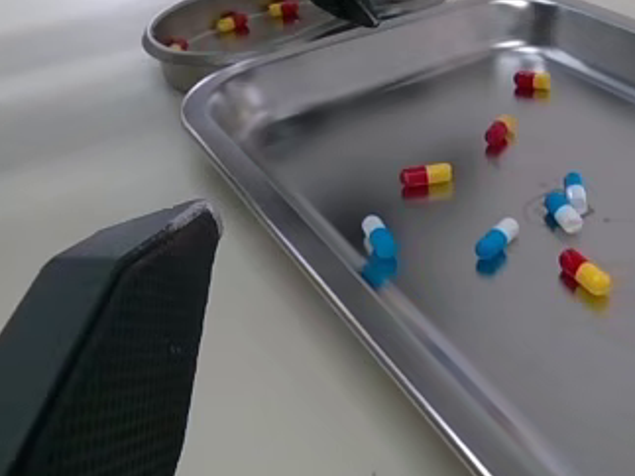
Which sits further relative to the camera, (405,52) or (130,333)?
(405,52)

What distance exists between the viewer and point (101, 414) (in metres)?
0.070

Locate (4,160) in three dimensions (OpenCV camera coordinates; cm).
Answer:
(-14.0, -3.6, 36.6)

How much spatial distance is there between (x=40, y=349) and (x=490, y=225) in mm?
216

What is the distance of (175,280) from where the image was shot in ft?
0.286

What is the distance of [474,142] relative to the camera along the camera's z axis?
0.314 metres

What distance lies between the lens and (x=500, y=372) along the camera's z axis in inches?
8.23

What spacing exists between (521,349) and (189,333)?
0.477 ft

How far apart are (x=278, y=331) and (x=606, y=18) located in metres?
0.226

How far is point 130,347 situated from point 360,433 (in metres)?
0.136

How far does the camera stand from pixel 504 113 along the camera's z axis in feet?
1.080

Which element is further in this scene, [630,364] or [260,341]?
[260,341]

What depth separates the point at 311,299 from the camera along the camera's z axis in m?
0.248

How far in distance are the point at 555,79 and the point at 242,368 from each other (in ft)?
0.694

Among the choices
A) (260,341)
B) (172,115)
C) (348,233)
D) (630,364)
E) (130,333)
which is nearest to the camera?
(130,333)

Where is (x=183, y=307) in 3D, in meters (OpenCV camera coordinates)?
(-0.015, 0.008, 0.090)

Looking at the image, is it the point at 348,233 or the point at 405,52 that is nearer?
the point at 348,233

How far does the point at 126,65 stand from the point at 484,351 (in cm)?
29.3

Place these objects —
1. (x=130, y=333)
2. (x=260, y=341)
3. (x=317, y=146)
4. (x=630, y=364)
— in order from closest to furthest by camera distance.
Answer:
(x=130, y=333)
(x=630, y=364)
(x=260, y=341)
(x=317, y=146)

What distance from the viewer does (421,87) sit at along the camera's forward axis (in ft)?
1.183

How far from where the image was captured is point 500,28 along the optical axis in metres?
0.379

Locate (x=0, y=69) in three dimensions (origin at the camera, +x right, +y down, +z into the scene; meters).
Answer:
(-0.180, -0.097, 0.459)

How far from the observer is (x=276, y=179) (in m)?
0.307
